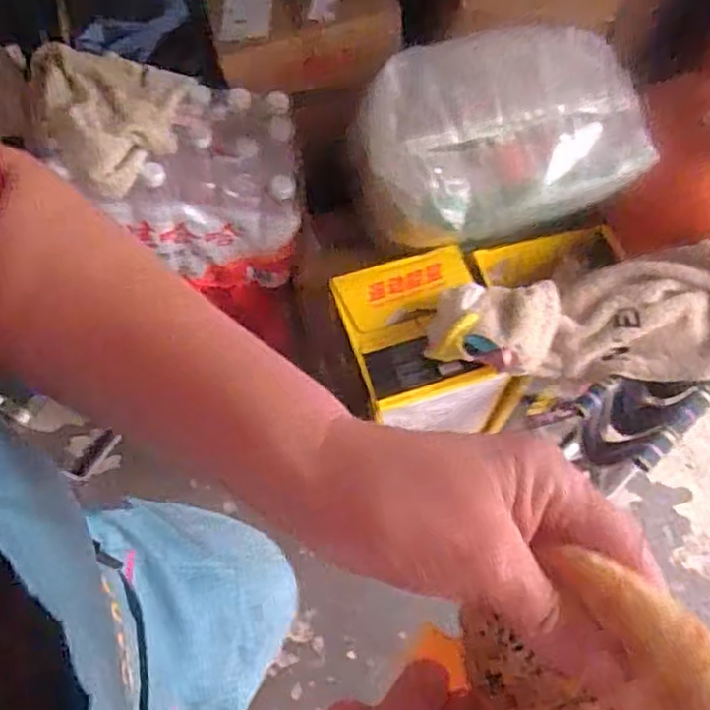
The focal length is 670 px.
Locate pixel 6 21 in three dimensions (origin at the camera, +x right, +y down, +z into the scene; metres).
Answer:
(-0.465, -0.445, 0.888)

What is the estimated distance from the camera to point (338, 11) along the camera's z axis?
3.365 ft

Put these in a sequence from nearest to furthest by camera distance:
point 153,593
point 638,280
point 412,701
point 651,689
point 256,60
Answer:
1. point 651,689
2. point 412,701
3. point 153,593
4. point 638,280
5. point 256,60

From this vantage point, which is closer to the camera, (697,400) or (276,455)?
(276,455)

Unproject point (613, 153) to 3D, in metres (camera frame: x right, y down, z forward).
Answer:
(0.331, -0.258, 0.853)

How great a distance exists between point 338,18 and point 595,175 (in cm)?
47.2

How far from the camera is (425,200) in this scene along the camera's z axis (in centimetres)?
86.1

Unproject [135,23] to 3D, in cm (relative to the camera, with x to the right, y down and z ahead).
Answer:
(-30.7, -46.4, 93.1)

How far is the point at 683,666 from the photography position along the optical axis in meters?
0.192

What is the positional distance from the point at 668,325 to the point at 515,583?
2.730 ft

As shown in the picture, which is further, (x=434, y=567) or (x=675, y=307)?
(x=675, y=307)

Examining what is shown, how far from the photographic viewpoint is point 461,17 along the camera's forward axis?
1.029 m

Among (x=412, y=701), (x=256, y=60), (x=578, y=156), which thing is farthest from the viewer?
(x=256, y=60)

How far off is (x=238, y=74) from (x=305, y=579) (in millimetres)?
791

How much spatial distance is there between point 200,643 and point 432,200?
57.9 cm

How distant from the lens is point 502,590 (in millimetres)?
202

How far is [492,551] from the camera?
0.204 m

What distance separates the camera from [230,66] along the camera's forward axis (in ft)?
3.542

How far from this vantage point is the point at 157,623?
0.549 meters

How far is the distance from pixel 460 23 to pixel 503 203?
14.13 inches

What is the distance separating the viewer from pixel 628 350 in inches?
37.05

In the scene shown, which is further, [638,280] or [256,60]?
[256,60]

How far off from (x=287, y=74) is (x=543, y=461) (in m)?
1.039
